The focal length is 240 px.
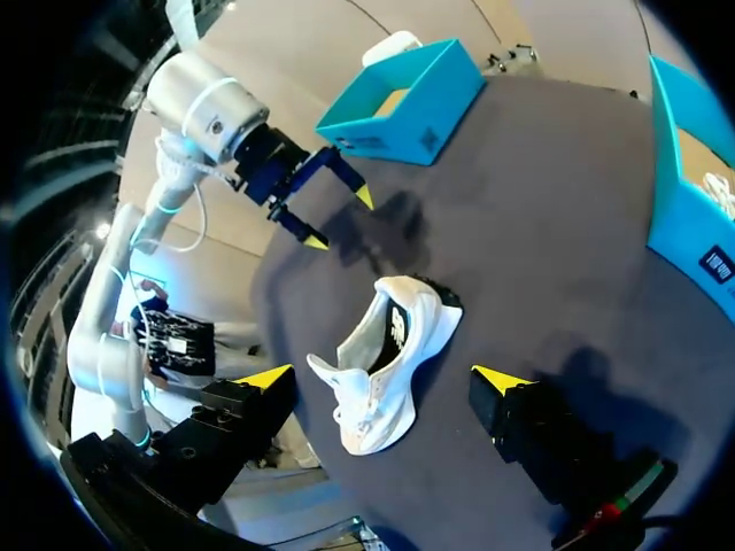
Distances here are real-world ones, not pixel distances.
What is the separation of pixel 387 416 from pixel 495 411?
244 millimetres

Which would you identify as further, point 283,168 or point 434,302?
point 434,302

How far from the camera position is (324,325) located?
0.51 meters

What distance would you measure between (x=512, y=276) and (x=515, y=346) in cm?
9.2

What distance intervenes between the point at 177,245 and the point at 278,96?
1.34 meters

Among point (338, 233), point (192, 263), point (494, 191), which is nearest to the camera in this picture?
point (494, 191)

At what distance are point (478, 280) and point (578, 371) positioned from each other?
18.7cm

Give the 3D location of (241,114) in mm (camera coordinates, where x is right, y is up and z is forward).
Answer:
(-161, 190, 188)

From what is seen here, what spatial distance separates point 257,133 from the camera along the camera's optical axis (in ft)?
0.72

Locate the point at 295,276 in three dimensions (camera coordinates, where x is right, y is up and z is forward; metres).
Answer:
(-0.250, 0.018, 0.653)

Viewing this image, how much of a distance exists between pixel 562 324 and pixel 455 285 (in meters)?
0.16

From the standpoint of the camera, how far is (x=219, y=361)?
1.32 m

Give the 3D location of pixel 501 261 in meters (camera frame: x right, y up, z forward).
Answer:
(0.161, 0.029, 0.305)

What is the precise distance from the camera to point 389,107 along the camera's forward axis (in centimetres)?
60.4

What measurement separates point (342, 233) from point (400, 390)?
39.1 centimetres

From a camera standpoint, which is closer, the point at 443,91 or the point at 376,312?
the point at 376,312

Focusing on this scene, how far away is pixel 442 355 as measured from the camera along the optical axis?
1.063ft

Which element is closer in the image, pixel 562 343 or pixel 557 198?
pixel 562 343

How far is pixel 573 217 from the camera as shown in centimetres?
24.4

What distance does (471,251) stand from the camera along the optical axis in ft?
1.11

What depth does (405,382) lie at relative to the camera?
0.954ft

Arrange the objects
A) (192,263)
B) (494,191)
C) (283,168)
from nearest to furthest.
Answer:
(283,168)
(494,191)
(192,263)

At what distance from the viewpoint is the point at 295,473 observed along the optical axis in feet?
2.01
